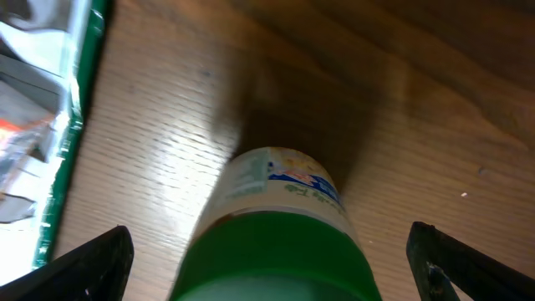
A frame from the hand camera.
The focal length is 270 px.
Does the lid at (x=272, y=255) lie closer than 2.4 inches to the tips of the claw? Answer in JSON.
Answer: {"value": true}
